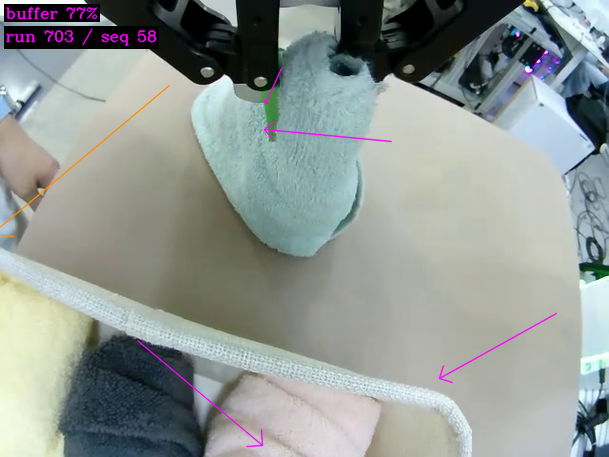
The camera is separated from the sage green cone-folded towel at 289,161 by 12.8 cm.
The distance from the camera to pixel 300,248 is 25.8 cm.
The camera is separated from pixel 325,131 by 11.2 cm.
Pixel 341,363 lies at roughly 24.7 cm from the camera.
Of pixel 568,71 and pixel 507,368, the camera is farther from pixel 568,71.
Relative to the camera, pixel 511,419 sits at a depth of 25.1 cm.
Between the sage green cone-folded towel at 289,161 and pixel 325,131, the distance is 2.2 cm.
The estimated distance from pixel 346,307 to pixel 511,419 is 20.6 cm.
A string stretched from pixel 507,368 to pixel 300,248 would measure 23.5 cm.
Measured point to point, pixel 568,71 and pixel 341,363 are 209.1 cm apart.
